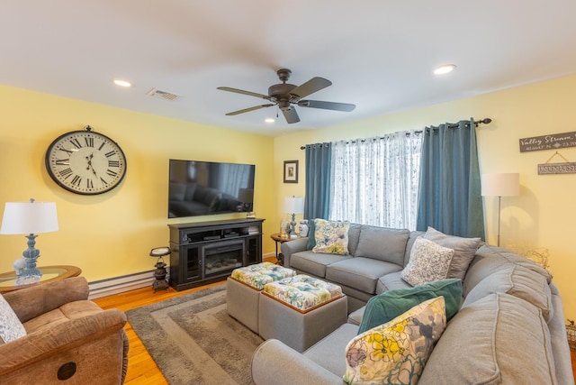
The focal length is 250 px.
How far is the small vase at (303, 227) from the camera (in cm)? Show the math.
Edge pixels: (303, 219), (304, 237)
Physical size ≈ 30.1 cm
Size in pixels = √((304 - 303)² + (237 - 219)²) = 18 px
Depth = focal length · physical size / size in pixels = 250 · 30.1 / 18 = 418.1 cm
